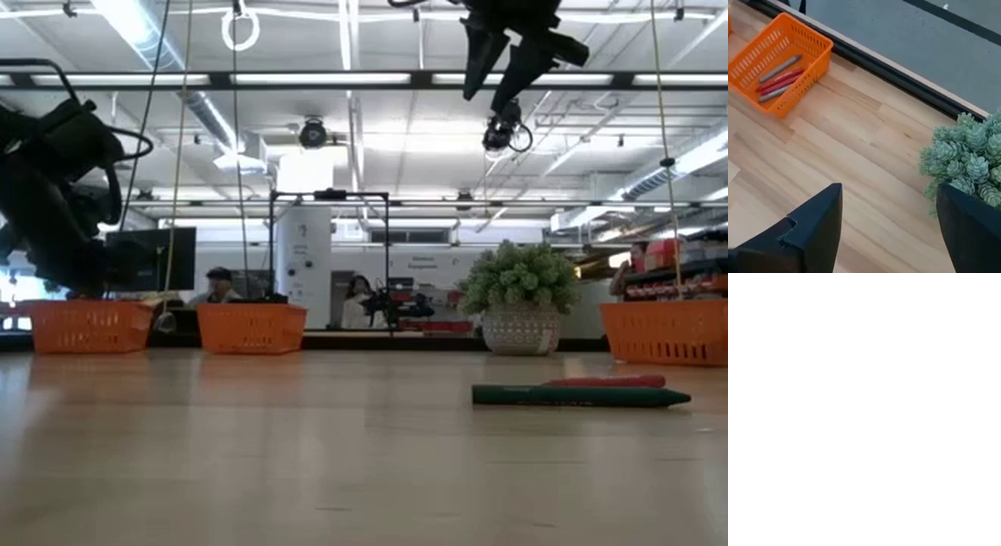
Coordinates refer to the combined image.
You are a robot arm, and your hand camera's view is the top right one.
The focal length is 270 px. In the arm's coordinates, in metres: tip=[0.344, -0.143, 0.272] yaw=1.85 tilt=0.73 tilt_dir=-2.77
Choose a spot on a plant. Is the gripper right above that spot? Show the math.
Plant: at (988, 160)
Spot straight below the gripper: (891, 233)
Offset right in the picture ≈ 0.099 m
Offset up in the picture ≈ 0.063 m
Picture right, in the arm's axes = (cos(yaw), sin(yaw)) = (cos(1.85), sin(1.85)) = (-0.276, 0.961)
Picture up, in the arm's axes = (-sin(yaw), cos(yaw)) = (-0.961, -0.276)
Move = offset right · picture right + offset up · picture up = 0.099 · (-0.276, 0.961) + 0.063 · (-0.961, -0.276) = (-0.088, 0.078) m
Goal = tip + move = (0.344, -0.143) + (-0.088, 0.078) = (0.256, -0.065) m
Distance to move = √((-0.088)² + 0.078²) = 0.118 m
Lined up (within 0.02 m)? 0.118 ≥ 0.02, so no
